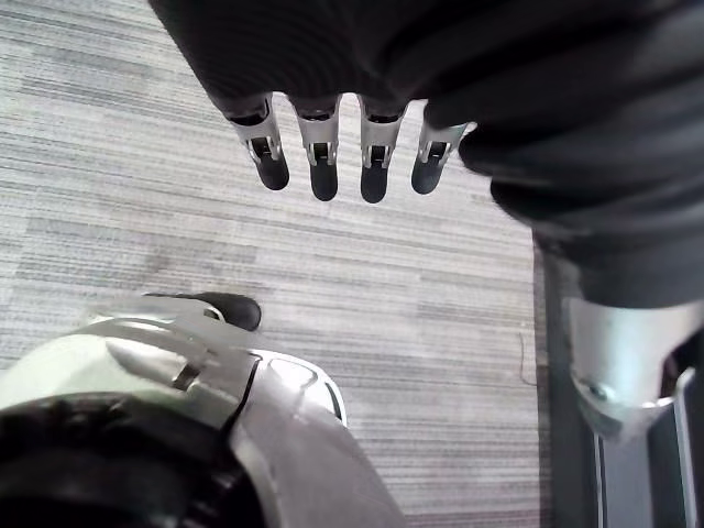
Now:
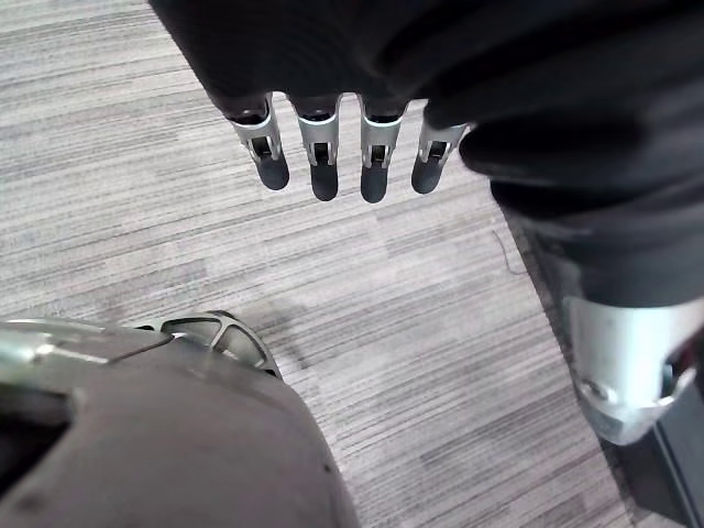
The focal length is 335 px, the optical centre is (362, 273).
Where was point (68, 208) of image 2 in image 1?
[164, 155]
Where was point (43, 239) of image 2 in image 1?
[130, 172]
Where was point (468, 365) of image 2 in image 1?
[448, 449]
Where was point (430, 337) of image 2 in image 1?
[425, 406]
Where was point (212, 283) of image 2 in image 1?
[255, 272]
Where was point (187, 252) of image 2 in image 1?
[246, 236]
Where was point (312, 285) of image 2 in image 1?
[340, 312]
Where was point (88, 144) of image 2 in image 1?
[206, 109]
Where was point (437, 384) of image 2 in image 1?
[413, 454]
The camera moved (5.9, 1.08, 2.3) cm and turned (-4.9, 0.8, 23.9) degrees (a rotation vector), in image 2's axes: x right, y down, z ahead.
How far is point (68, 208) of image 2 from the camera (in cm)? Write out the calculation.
In image 1: (164, 155)
Lens distortion: small
With the camera's turn undone = (164, 155) rotated by (4.9, -0.8, -23.9) degrees = (115, 217)
Parallax in x = 115 − 68 = 47 px
Pixels from centre = 115 − 362 = -247 px
Depth = (focal length × move right − pixels from centre × move ahead) / parallax = (335 × 5.9 − (-247) × 2.3) / 47 = (1976.5 − (-568.1)) / 47 = 2544.6 / 47 = 54.1 cm
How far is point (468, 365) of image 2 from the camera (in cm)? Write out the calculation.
In image 1: (448, 449)
Lens distortion: small
With the camera's turn undone = (448, 449) rotated by (4.9, -0.8, -23.9) degrees = (496, 368)
Parallax in x = 496 − 468 = 28 px
Pixels from centre = 496 − 362 = 134 px
Depth = (focal length × move right − pixels from centre × move ahead) / parallax = (335 × 5.9 − 134 × 2.3) / 28 = (1976.5 − 308.2) / 28 = 1668.3 / 28 = 59.6 cm
